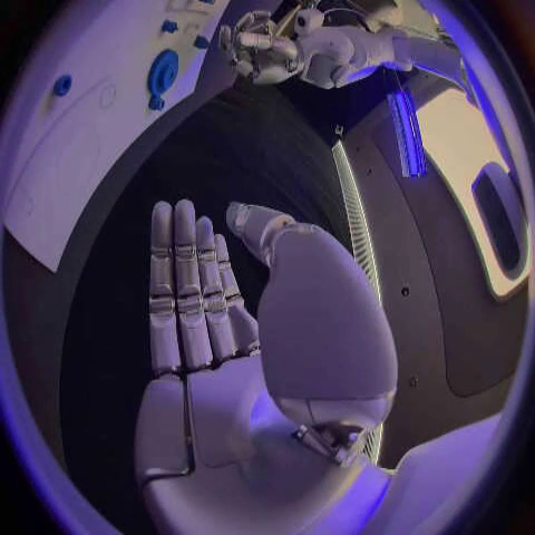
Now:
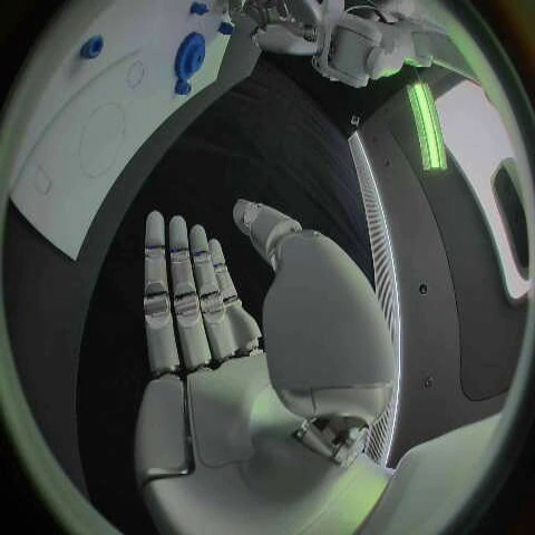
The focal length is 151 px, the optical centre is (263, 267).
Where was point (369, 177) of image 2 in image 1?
[351, 185]
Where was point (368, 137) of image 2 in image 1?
[351, 147]
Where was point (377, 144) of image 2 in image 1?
[360, 153]
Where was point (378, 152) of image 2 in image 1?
[361, 160]
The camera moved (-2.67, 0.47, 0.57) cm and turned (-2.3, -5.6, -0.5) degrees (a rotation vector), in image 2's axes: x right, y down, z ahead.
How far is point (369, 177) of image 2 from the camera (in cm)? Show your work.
In image 1: (351, 185)
Lens distortion: too large to triangulate
Depth ~ 171.3 cm
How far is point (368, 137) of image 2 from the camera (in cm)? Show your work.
In image 1: (351, 147)
Lens distortion: too large to triangulate
Depth ~ 175.8 cm
